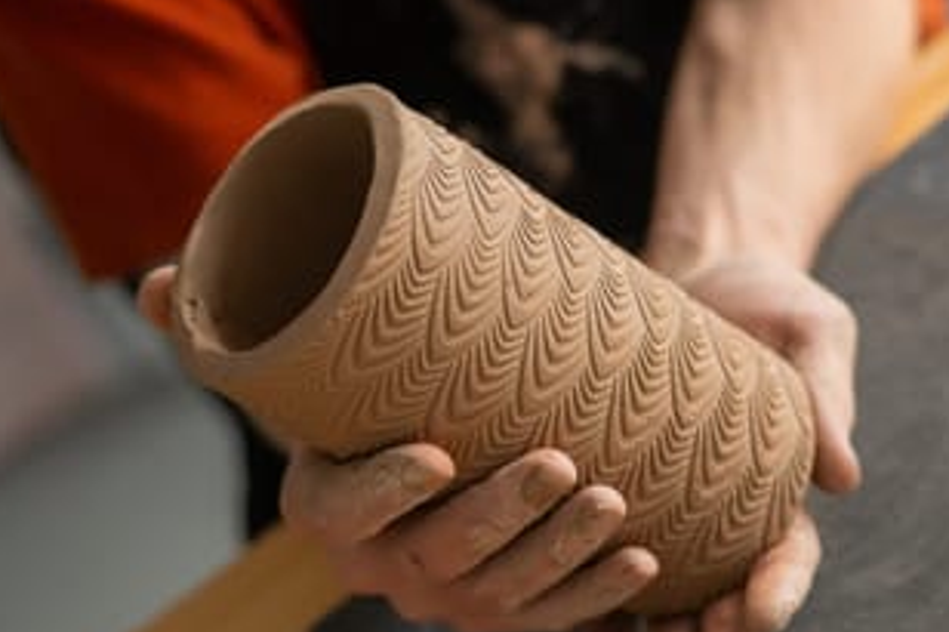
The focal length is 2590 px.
**depth of the spot at pixel (137, 109) relative to the spot at pixel (238, 260), how much more**
215 mm

**Could you figure out which of the clay vessel at (482, 334) and the spot at pixel (522, 152) is farther away?**
The spot at pixel (522, 152)

**How far off is the spot at pixel (238, 260) from the clay vessel at (482, 334)?**
76 mm

**What depth would a depth sensor at the camera report for the spot at pixel (420, 232)?**
668 mm

